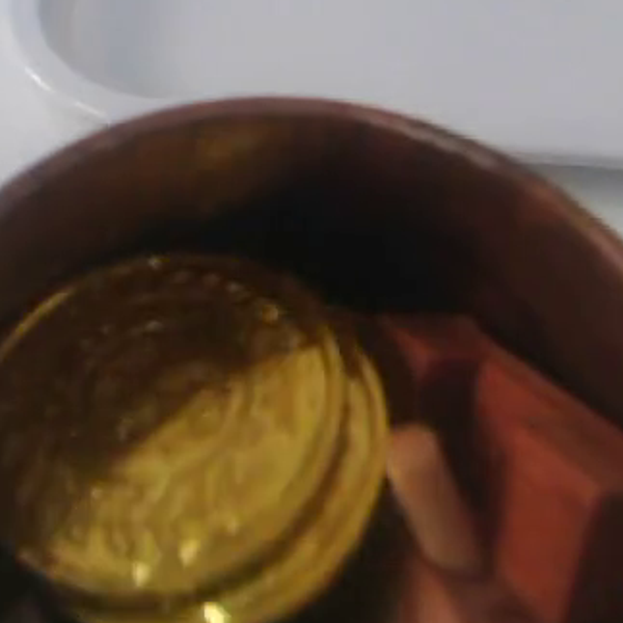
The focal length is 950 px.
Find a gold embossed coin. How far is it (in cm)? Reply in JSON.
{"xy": [151, 438], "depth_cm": 8.1}
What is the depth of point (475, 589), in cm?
7.5
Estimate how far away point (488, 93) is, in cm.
19.8
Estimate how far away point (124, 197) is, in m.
0.089
